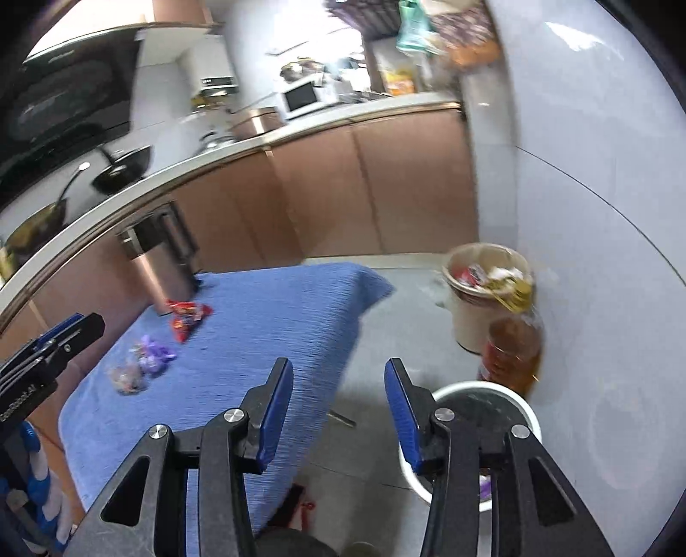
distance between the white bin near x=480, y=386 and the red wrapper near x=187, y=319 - 56.1 centimeters.
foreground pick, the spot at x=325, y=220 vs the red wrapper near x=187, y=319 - The red wrapper near x=187, y=319.
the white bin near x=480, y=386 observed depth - 41.8 centimeters.
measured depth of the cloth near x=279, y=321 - 40.3 centimeters.
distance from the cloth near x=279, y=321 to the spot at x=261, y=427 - 33.8 centimeters.
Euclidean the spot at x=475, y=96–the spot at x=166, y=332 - 104.3 centimeters.
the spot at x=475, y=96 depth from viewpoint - 53.9 centimeters.
